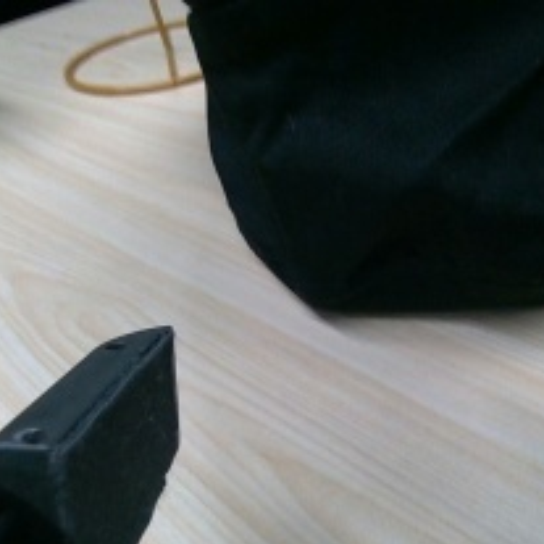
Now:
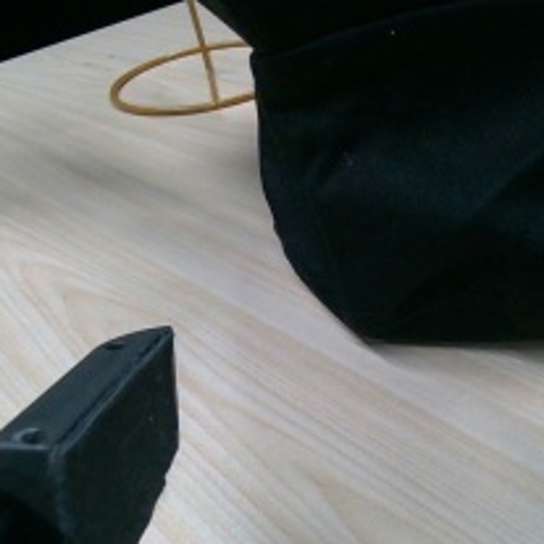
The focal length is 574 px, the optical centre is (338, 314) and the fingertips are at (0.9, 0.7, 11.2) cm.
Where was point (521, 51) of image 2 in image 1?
[463, 2]
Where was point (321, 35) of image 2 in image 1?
out of view
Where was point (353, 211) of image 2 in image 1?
[298, 177]
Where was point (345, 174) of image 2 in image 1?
[289, 138]
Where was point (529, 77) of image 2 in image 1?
[472, 30]
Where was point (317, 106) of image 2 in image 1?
[256, 65]
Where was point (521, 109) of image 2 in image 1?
[465, 63]
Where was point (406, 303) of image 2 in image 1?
[357, 272]
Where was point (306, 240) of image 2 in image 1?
[256, 211]
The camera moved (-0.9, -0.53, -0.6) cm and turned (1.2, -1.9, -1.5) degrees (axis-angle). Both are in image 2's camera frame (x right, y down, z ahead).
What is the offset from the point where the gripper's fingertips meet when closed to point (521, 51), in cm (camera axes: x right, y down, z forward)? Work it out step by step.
In image 1: (463, 2)
Lens distortion: small
Without the rotation = (463, 2) rotated by (-1.2, 1.9, 1.5) degrees = (490, 19)
Disparity in y = 19 - 51 = -32 px
Pixels from centre = 19 - 314 = -295 px
Depth = (focal length * move down - pixels from centre * move ahead) / disparity = (574 * (-0.53) - (-295) * (-0.6)) / (-32) = (-304.22 - 177) / (-32) = -481.22 / (-32) = 15.0 cm
Right of the camera = (x - centre x) * depth / focal length = (521 - 338) * 15.0 / 574 = 4.8 cm
Down from the camera = (y - centre y) * depth / focal length = (51 - 314) * 15.0 / 574 = -6.9 cm
From the fingertips = (right, down, depth) - fingertips = (4.8, -6.9, 15.0) - (0.9, 0.7, 11.2) = (3.9, -7.6, 3.8) cm
Between the fingers? no
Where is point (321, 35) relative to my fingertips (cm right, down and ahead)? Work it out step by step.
In image 1: out of view, so can't triangulate
Depth by eye ≈ 15.1 cm
Right of the camera = (x - centre x) * depth / focal length = (321 - 338) * 15.1 / 574 = -0.4 cm
Down from the camera = (y - centre y) * depth / focal length = (35 - 314) * 15.1 / 574 = -7.3 cm
From the fingertips = (right, down, depth) - fingertips = (-0.4, -7.3, 15.1) - (0.9, 0.7, 11.2) = (-1.3, -8.0, 3.9) cm
Between the fingers? no
